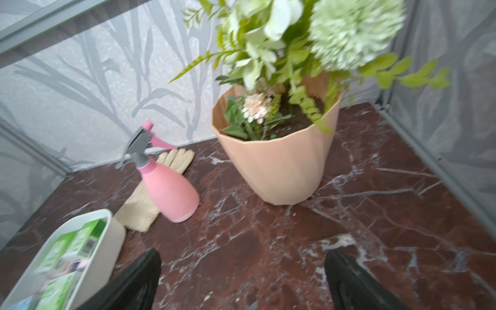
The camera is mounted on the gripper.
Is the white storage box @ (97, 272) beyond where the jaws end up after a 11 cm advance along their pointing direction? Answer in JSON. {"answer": true}
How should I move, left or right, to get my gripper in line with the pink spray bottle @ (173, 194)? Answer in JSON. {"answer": "left"}
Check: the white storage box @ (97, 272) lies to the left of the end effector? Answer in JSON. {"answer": true}
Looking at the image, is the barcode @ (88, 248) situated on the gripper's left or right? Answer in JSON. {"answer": "left"}
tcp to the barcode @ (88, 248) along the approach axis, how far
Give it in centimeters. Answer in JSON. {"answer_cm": 16.7}
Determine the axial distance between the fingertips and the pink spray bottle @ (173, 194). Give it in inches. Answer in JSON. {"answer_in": 8.7}
